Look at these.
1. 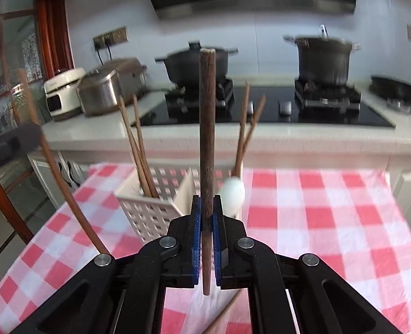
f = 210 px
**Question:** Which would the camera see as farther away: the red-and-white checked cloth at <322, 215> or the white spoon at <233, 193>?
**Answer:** the red-and-white checked cloth

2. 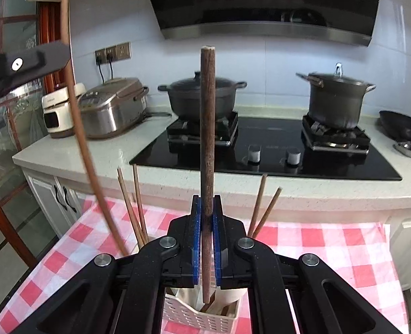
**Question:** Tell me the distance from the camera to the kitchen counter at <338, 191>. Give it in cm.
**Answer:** 39.3 centimeters

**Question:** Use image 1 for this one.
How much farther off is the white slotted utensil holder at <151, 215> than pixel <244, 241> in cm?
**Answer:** 15.6 centimeters

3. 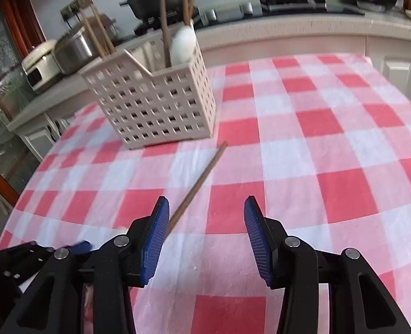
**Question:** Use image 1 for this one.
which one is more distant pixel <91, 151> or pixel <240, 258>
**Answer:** pixel <91, 151>

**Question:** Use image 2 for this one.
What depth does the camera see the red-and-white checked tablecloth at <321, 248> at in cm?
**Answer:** 37.5 centimeters

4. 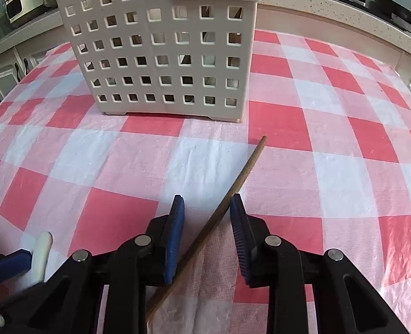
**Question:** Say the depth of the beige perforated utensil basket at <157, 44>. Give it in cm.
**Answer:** 11.9 centimeters

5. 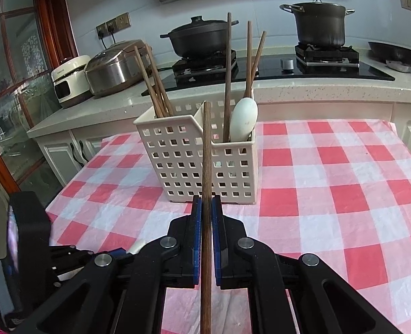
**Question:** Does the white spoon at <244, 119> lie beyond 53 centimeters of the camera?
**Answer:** no

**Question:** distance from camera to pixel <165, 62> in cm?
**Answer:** 101.7 centimeters

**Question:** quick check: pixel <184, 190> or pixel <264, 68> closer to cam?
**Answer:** pixel <184, 190>

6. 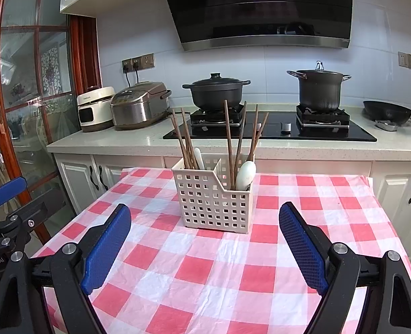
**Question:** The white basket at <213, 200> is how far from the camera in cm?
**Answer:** 38.9 centimeters

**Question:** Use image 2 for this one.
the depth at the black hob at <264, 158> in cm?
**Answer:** 54.2 centimeters

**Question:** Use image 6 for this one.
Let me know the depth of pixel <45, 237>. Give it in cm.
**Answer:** 101.1 centimeters

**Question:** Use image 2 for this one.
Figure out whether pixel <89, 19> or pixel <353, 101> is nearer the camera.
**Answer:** pixel <353, 101>

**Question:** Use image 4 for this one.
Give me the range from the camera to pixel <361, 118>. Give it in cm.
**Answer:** 17.9 centimeters

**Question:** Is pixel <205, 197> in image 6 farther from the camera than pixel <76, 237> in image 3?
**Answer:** yes

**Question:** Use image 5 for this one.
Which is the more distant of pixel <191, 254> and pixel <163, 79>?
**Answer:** pixel <163, 79>

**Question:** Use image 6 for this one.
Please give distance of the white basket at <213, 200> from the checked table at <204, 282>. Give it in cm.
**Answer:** 15.4 centimeters

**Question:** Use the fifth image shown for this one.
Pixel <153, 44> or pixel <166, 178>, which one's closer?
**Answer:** pixel <166, 178>

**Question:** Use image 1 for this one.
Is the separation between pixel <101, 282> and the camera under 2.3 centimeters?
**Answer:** no

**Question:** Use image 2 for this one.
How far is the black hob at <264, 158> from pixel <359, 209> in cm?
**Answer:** 28.9 centimeters

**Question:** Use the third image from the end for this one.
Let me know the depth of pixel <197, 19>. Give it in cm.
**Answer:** 10.1 centimeters

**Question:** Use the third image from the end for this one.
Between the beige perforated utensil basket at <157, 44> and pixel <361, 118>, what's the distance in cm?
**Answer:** 21.8 centimeters

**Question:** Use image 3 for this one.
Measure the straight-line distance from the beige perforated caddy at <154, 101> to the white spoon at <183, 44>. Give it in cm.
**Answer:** 7.8 centimeters

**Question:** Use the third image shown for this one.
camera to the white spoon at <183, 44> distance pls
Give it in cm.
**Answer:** 21.0 centimeters

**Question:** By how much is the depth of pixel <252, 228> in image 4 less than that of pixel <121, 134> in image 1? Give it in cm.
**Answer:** 46.6 centimeters

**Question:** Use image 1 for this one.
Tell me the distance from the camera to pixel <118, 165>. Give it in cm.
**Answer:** 60.4 centimeters

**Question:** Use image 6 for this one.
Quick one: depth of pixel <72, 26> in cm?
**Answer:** 100.5 centimeters

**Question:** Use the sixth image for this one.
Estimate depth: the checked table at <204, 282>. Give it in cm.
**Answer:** 30.7 centimeters

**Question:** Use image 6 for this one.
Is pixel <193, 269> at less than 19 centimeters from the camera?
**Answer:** no

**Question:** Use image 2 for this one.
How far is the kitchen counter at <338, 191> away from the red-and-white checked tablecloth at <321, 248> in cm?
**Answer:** 13.2 centimeters

